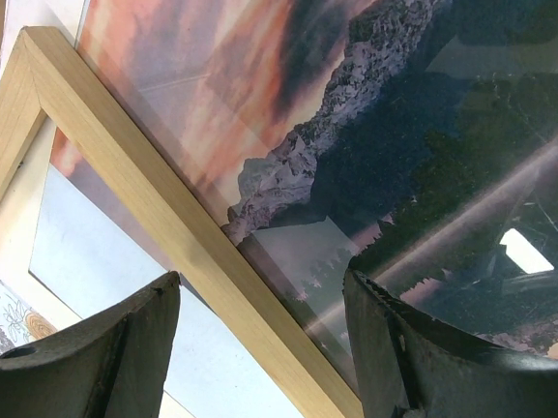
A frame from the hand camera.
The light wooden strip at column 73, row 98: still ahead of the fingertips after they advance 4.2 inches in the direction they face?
No.

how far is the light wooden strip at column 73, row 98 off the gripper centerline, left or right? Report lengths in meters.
It's 0.073 meters left.

